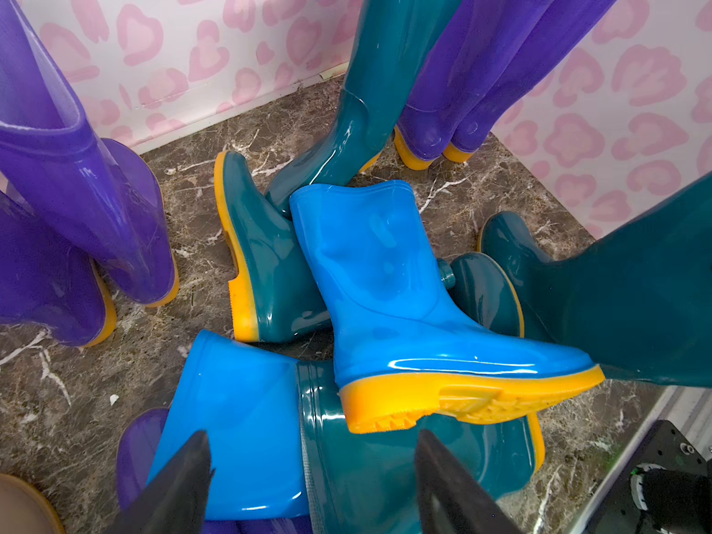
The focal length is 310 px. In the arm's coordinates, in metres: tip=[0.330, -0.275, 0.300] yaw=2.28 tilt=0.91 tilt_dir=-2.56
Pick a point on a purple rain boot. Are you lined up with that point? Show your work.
Purple rain boot: at (1, 88)
Where the gripper would land, going straight down: (276, 429)
Error right in the picture ≈ -0.159 m
Error up in the picture ≈ 0.157 m
Picture right, in the arm's axes = (cos(yaw), sin(yaw)) = (cos(2.28), sin(2.28)) = (-0.651, 0.759)
Picture up, in the arm's axes = (-sin(yaw), cos(yaw)) = (-0.759, -0.651)
Move = error right * picture right + error up * picture up = -0.159 * (-0.651, 0.759) + 0.157 * (-0.759, -0.651) = (-0.016, -0.223) m
Target = tip + move = (0.330, -0.275) + (-0.016, -0.223) = (0.314, -0.498) m
Length of the move = sqrt((-0.016)^2 + (-0.223)^2) = 0.224 m
Lined up (within 0.02 m)? 0.224 >= 0.02, so no
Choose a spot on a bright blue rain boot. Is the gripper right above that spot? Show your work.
Bright blue rain boot: at (235, 399)
Where the gripper would land, going straight down: (276, 429)
Error right in the picture ≈ -0.041 m
Error up in the picture ≈ 0.026 m
Picture right, in the arm's axes = (cos(yaw), sin(yaw)) = (cos(2.28), sin(2.28)) = (-0.651, 0.759)
Picture up, in the arm's axes = (-sin(yaw), cos(yaw)) = (-0.759, -0.651)
Move = error right * picture right + error up * picture up = -0.041 * (-0.651, 0.759) + 0.026 * (-0.759, -0.651) = (0.007, -0.048) m
Target = tip + move = (0.330, -0.275) + (0.007, -0.048) = (0.337, -0.323) m
Length of the move = sqrt(0.007^2 + (-0.048)^2) = 0.049 m
Lined up (within 0.02 m)? 0.049 >= 0.02, so no
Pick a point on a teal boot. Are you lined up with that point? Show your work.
Teal boot: at (401, 27)
Where the gripper would land, going straight down: (276, 429)
Error right in the picture ≈ 0.094 m
Error up in the picture ≈ 0.314 m
Picture right, in the arm's axes = (cos(yaw), sin(yaw)) = (cos(2.28), sin(2.28)) = (-0.651, 0.759)
Picture up, in the arm's axes = (-sin(yaw), cos(yaw)) = (-0.759, -0.651)
Move = error right * picture right + error up * picture up = 0.094 * (-0.651, 0.759) + 0.314 * (-0.759, -0.651) = (-0.300, -0.133) m
Target = tip + move = (0.330, -0.275) + (-0.300, -0.133) = (0.030, -0.408) m
Length of the move = sqrt((-0.300)^2 + (-0.133)^2) = 0.328 m
Lined up (within 0.02 m)? 0.328 >= 0.02, so no
